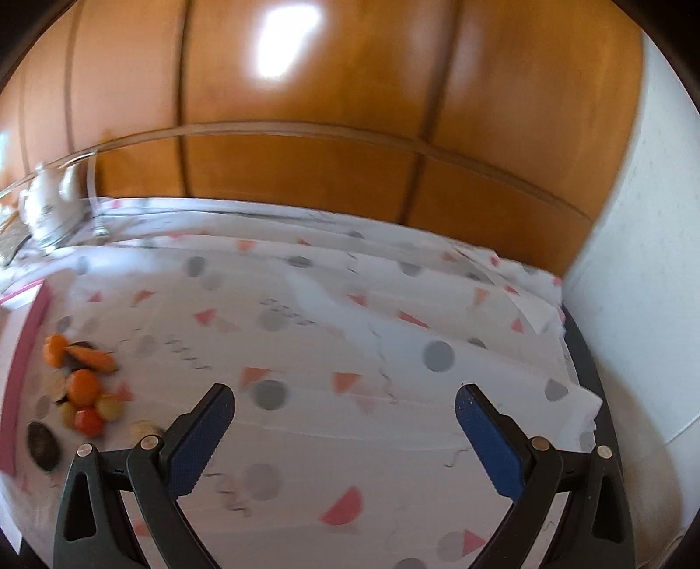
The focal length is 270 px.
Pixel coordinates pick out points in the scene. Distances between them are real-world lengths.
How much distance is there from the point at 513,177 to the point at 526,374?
11.89 inches

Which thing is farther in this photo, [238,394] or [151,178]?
[151,178]

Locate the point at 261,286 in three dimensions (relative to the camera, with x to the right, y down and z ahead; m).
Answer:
(-0.098, -0.023, 0.309)

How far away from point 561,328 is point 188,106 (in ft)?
2.26

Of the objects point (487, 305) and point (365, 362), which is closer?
point (365, 362)

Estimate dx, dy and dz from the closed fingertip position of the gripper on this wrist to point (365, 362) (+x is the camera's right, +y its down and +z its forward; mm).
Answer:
(20, 19, 130)

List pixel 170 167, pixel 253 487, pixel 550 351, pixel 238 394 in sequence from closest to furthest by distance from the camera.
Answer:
pixel 253 487 < pixel 238 394 < pixel 550 351 < pixel 170 167

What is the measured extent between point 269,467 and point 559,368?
0.38 meters

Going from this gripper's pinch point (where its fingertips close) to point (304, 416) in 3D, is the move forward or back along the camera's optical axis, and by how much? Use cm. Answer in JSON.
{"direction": "forward", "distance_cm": 8.3}

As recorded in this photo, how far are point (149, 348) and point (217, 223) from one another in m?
0.23

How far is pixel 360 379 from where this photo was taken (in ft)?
0.81

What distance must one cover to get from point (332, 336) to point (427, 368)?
0.333ft

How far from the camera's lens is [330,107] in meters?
0.29

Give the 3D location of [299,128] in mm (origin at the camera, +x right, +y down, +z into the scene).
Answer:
(-63, -254, 321)

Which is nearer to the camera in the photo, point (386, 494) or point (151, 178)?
point (386, 494)

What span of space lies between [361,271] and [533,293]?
268mm

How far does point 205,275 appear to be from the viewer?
0.31 metres

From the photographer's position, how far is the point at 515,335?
30.7cm

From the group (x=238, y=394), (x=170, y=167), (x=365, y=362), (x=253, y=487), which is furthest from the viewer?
(x=170, y=167)

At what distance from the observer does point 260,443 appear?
18.9cm

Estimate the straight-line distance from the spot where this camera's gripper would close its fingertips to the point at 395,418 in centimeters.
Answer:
11.9

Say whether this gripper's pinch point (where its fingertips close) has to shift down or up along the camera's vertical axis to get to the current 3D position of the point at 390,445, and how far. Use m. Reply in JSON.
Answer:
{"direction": "down", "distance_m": 0.081}

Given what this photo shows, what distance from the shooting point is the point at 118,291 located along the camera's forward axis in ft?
0.87

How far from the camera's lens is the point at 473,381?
23.2cm

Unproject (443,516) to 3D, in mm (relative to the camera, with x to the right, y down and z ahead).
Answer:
(82, 173, 159)

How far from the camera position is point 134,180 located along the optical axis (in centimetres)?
36.9

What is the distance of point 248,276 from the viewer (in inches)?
12.32
